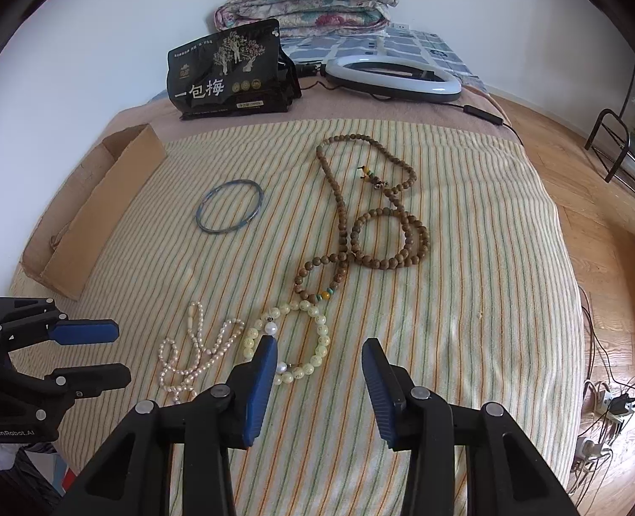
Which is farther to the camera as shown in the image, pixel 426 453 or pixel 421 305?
pixel 421 305

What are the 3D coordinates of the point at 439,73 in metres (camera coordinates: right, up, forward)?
(0.237, 0.366, 0.371)

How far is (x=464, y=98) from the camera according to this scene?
0.344 metres

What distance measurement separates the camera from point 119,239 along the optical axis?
0.244 m

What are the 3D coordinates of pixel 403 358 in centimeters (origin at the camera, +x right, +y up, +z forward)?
(5.7, -6.5, 15.4)

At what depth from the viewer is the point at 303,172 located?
9.91 inches

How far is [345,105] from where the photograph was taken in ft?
1.104

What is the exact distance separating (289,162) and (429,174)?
145 mm

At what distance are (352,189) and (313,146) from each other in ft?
0.279

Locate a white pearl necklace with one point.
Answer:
(200, 353)

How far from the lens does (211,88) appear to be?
335 millimetres

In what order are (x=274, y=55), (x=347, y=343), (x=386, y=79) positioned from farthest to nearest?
(x=386, y=79), (x=274, y=55), (x=347, y=343)

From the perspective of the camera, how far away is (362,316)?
173 millimetres

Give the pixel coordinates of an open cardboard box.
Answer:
(91,219)

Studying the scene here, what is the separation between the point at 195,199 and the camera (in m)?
0.255

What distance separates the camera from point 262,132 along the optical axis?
12.22 inches

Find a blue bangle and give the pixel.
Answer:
(229, 208)

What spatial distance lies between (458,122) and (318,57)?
0.500 metres

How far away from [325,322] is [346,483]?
0.368 feet

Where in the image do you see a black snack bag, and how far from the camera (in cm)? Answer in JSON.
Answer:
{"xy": [229, 69], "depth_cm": 31.0}

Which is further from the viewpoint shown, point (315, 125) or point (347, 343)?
point (315, 125)

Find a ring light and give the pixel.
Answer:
(391, 76)

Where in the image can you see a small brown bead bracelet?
[320, 277]
